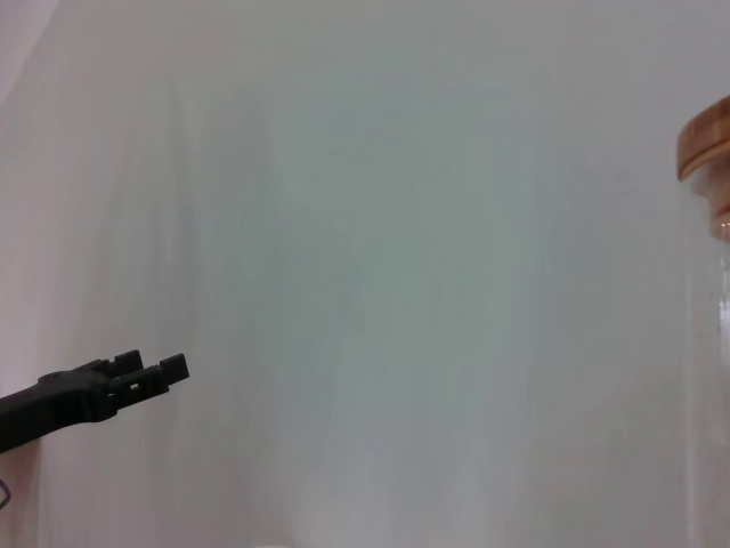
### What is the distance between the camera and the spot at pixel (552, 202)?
31.0 centimeters.

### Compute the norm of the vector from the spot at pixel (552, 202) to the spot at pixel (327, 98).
15.6 centimeters.

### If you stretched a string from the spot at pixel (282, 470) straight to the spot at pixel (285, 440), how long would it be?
1.7 centimeters.

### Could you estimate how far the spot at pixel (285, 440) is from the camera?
39.4 centimeters.

